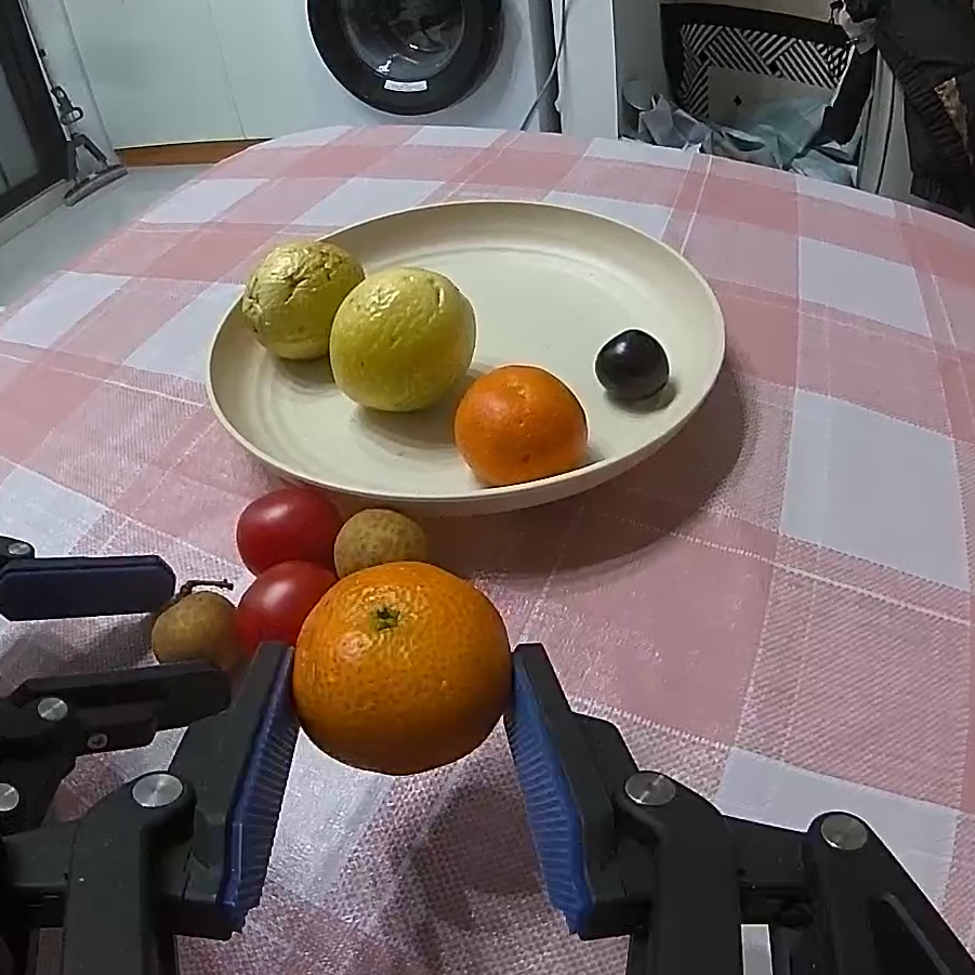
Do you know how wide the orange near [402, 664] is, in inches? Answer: 1.5 inches
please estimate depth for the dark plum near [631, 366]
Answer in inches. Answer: 8.4 inches
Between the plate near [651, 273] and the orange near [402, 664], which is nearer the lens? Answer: The orange
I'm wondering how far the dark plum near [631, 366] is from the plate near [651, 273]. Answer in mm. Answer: 73 millimeters
